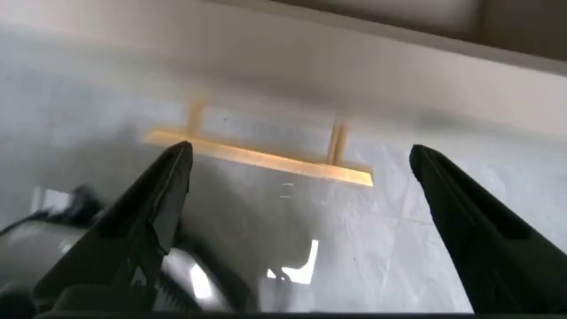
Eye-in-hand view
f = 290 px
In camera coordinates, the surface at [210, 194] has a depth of 61.8 centimeters.
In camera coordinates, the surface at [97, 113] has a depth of 59.7 centimeters.
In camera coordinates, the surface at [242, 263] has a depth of 64.4 centimeters.
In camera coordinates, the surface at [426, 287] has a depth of 62.1 centimeters.
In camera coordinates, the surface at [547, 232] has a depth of 61.4 centimeters.
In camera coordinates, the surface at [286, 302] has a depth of 63.9 centimeters.
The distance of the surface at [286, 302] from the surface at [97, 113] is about 56.9 centimeters.
